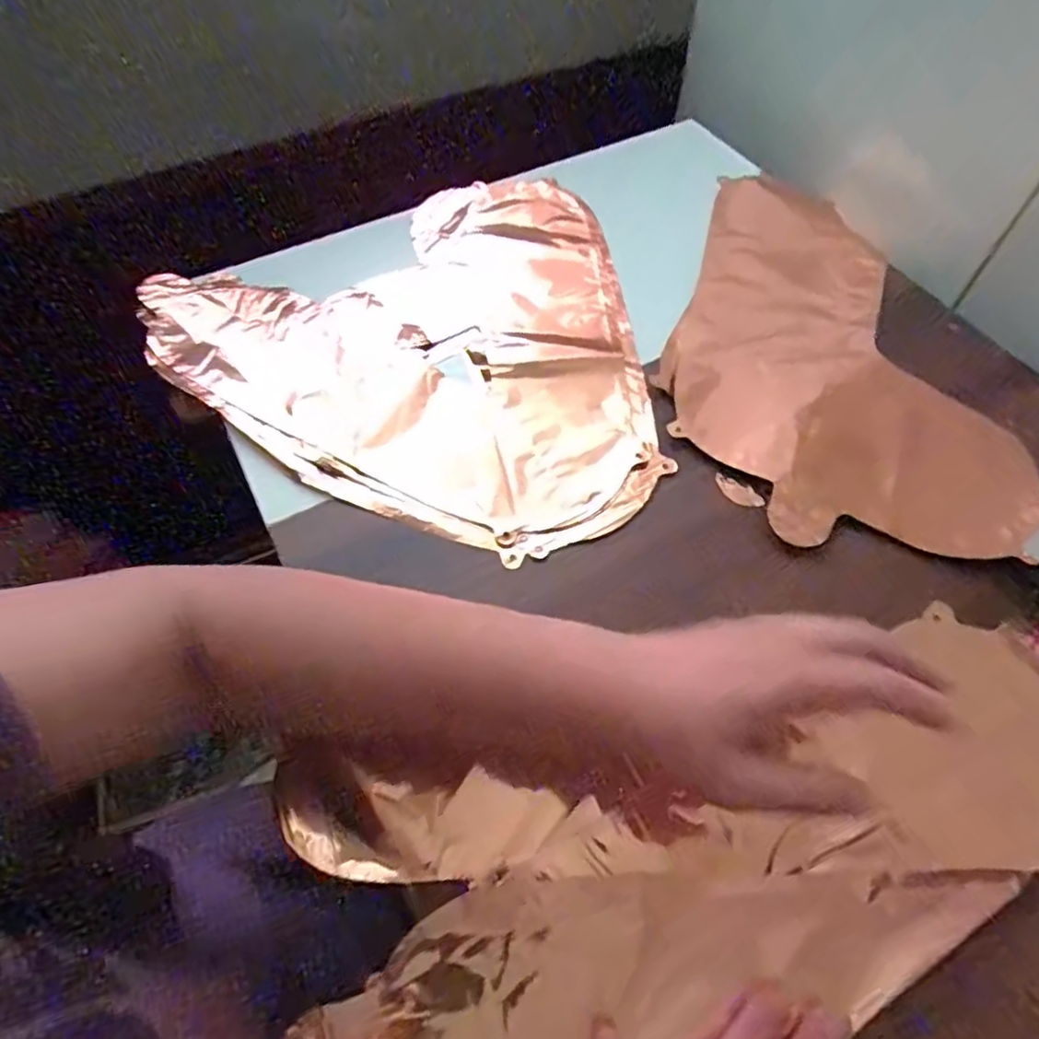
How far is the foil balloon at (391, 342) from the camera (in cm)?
50.0
